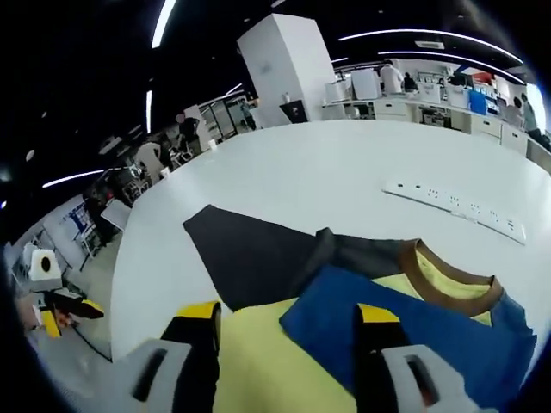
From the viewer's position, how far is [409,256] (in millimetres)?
160

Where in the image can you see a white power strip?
[456, 211]

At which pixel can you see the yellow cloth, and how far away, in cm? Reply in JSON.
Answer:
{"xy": [258, 361], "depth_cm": 13.1}

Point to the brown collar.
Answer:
[448, 275]

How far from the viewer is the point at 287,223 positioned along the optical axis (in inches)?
11.22

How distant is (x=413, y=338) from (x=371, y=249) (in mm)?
113

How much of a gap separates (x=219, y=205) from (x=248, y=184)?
9.5 centimetres

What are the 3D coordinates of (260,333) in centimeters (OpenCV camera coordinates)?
(-2.3, 11.2, 15.4)

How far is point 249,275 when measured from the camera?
0.725 ft

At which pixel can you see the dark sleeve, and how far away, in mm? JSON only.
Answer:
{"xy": [250, 254], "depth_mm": 252}

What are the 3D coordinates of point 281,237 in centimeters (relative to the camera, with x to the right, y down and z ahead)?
(-0.3, 2.4, 26.0)

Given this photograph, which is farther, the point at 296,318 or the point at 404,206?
the point at 404,206

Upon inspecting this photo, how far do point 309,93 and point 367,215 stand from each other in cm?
263.8

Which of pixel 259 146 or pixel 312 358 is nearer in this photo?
pixel 312 358

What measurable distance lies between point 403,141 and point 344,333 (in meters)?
0.54

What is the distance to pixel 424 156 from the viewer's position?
0.33 metres

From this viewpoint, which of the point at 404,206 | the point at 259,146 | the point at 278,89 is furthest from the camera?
the point at 278,89

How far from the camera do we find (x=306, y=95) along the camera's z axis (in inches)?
83.73

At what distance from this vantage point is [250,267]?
23.2 cm

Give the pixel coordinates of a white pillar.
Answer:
[288, 60]

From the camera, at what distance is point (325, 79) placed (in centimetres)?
221.1

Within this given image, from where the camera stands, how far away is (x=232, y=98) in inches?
175.49
